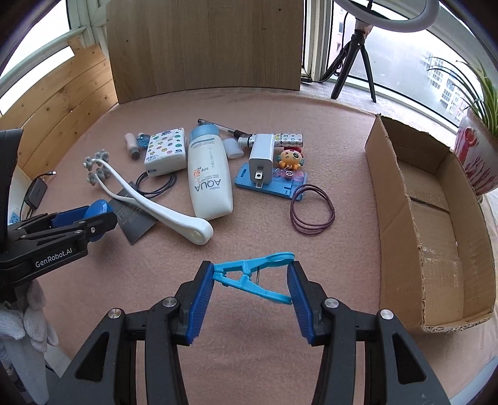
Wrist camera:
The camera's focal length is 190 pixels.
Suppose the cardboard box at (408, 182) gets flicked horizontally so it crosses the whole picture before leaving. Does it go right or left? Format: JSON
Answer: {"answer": "left"}
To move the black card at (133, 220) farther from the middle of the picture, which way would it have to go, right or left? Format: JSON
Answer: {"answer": "left"}
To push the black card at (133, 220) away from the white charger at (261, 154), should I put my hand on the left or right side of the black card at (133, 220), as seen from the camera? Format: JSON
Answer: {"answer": "right"}
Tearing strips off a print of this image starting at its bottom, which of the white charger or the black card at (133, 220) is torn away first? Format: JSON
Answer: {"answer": "the black card"}
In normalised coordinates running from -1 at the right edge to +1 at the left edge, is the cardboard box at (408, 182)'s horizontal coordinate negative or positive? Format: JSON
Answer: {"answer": "negative"}
